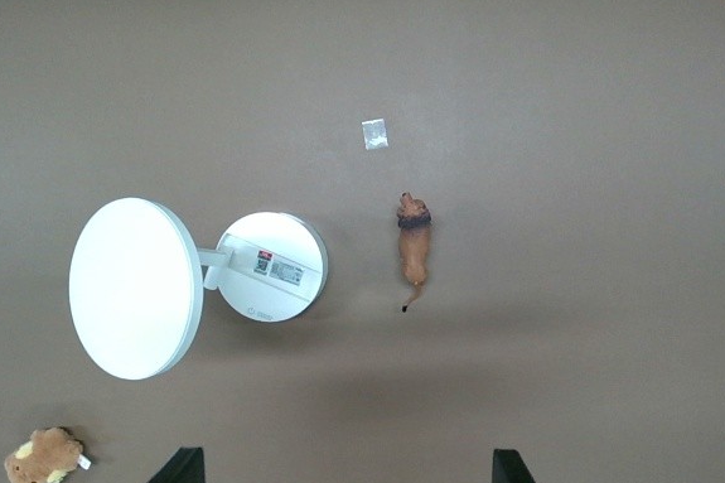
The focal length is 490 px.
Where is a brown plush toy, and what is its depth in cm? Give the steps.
Position in the image: (42, 462)
Edges: (26, 442), (61, 479)
Span in pixels = √((61 − 26)² + (479 − 442)²) = 51 px
True span ≈ 5.8 cm
Depth = focal length × true span / span in pixels = 490 × 5.8 / 51 = 55.7 cm
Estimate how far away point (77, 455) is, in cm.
57.5
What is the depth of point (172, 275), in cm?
29.9
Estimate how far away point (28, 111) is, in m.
0.541
